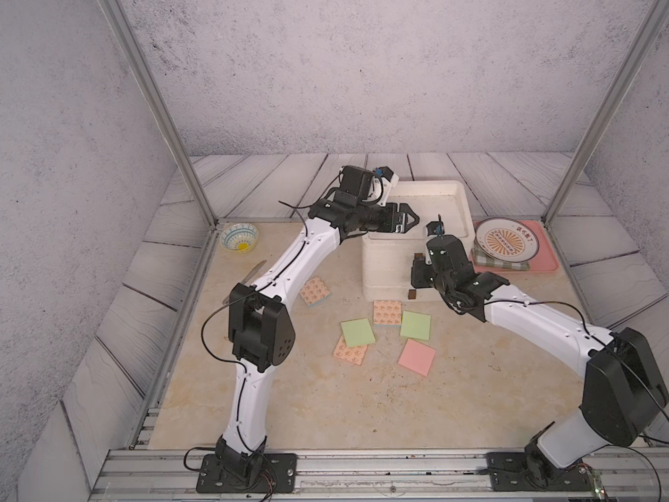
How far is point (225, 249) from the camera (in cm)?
111.1
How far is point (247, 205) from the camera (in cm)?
124.1
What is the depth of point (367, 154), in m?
1.090
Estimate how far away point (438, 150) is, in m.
1.079
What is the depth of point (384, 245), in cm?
84.0
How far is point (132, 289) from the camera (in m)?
0.851
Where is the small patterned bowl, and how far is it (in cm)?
(239, 238), 117.4 cm
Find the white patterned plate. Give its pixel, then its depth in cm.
(511, 240), 116.1 cm
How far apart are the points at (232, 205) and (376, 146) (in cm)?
54.3
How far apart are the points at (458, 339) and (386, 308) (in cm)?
20.9
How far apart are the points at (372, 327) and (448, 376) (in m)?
0.228
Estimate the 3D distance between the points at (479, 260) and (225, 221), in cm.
88.0
